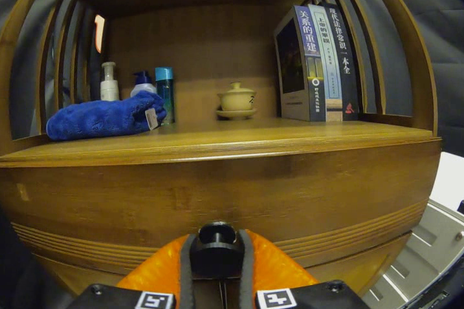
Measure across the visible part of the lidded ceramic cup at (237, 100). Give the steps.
Actual size ≈ 7.8 cm
Edges: (220, 101), (254, 100)
Size in the image = √((254 − 220)² + (101 − 100)²) = 34 px
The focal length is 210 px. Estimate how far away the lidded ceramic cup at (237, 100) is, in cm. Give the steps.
Distance from the camera = focal length × actual size ÷ size in the image = 210 × 7.8 ÷ 34 = 48.2 cm
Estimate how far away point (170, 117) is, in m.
0.502
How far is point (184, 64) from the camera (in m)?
0.525
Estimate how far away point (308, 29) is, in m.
0.303
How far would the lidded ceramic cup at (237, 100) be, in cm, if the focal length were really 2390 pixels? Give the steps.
Distance from the camera = focal length × actual size ÷ size in the image = 2390 × 7.8 ÷ 34 = 548.3 cm
